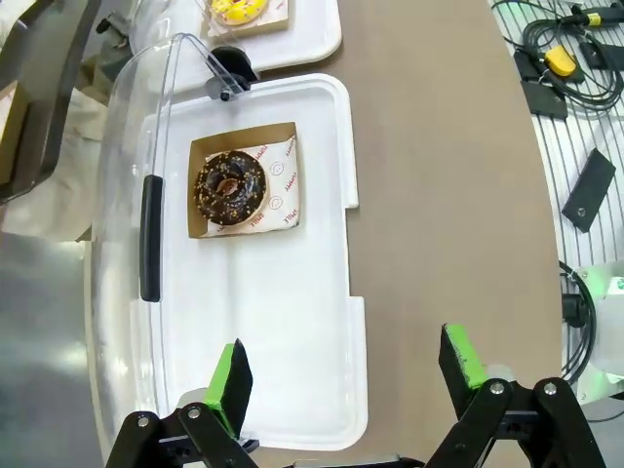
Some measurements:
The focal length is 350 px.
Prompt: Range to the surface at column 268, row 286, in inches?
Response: 16.3 in

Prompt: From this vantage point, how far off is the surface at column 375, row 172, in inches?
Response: 16.3 in

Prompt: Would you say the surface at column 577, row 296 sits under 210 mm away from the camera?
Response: no

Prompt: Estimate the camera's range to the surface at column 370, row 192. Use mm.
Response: 412 mm

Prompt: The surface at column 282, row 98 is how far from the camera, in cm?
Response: 43.5 cm

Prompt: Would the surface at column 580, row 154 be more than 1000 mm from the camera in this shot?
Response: no

